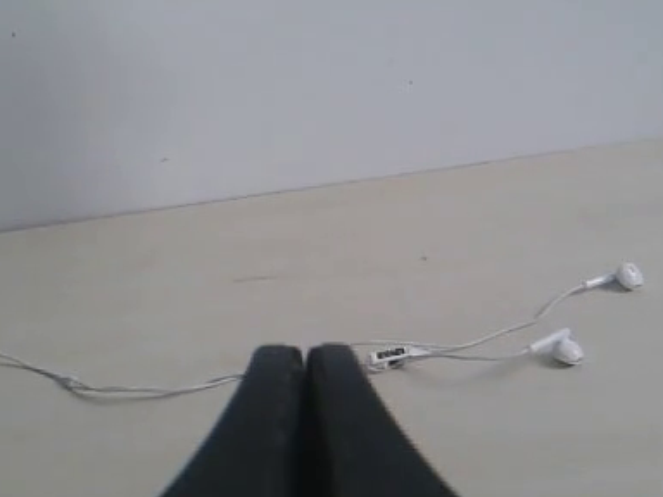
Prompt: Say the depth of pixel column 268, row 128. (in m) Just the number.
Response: 0.703

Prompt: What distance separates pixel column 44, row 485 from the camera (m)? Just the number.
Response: 0.438

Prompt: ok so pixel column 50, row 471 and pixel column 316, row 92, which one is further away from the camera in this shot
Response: pixel column 316, row 92

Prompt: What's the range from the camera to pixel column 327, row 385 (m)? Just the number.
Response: 0.104

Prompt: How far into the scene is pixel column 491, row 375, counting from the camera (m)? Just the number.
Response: 0.477

